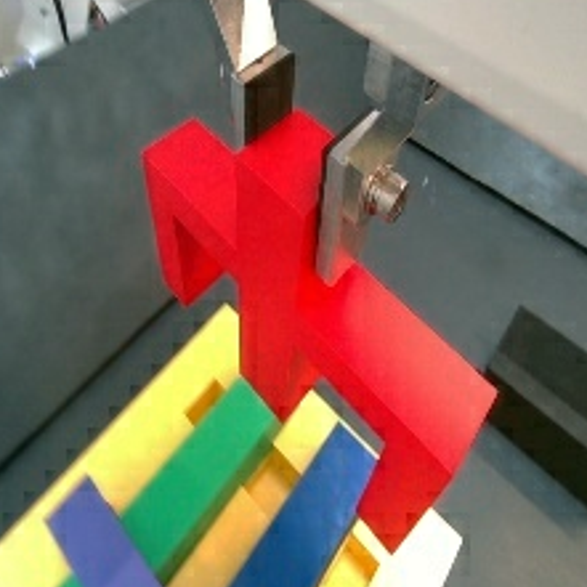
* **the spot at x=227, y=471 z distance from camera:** 27 centimetres
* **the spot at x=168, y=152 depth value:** 19 centimetres
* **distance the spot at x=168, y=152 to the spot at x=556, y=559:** 36 centimetres
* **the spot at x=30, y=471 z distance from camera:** 34 centimetres
